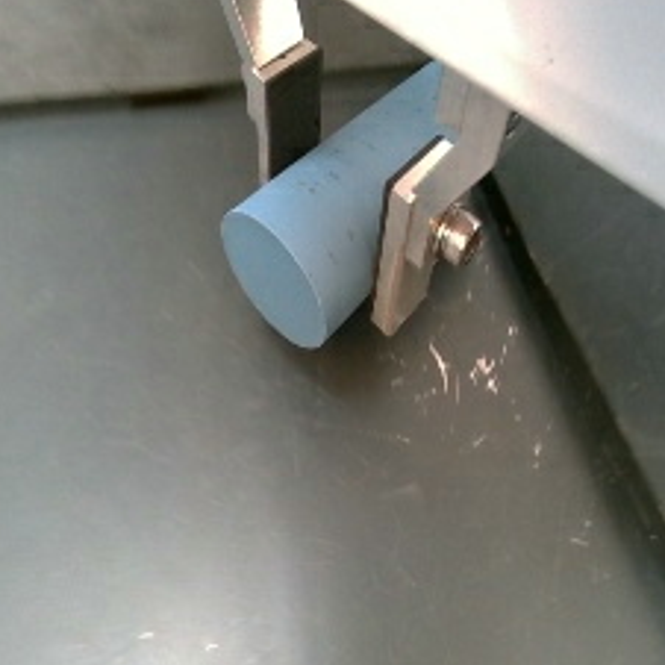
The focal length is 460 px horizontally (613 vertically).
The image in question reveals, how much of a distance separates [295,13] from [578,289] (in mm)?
109

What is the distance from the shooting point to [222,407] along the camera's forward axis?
0.142 meters

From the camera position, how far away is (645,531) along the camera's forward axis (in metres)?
0.129

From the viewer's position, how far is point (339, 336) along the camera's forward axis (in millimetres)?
158

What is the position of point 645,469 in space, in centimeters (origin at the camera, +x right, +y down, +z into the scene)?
(8.3, 2.7, 12.6)

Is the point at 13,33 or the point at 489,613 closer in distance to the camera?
the point at 489,613

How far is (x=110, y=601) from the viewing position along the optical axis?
0.113 m

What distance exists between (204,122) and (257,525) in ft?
0.497

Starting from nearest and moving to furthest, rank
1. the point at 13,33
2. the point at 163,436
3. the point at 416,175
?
the point at 416,175
the point at 163,436
the point at 13,33

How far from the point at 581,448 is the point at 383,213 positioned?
8.2 centimetres

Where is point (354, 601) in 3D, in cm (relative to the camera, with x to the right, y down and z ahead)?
(0.6, 5.1, 11.7)

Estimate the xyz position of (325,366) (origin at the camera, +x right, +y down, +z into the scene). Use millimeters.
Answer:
(-3, 8, 152)

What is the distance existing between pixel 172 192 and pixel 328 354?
0.090 m

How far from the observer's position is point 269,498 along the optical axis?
129mm

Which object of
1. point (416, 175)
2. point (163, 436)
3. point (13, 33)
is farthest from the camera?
point (13, 33)

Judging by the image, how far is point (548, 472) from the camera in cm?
13.7

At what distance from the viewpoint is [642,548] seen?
0.128 meters

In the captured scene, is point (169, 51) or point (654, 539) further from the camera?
point (169, 51)

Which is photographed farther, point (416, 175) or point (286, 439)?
point (286, 439)

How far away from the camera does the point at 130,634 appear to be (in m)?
0.109

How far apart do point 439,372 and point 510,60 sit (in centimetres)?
9.2

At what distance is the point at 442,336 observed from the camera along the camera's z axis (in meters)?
0.160
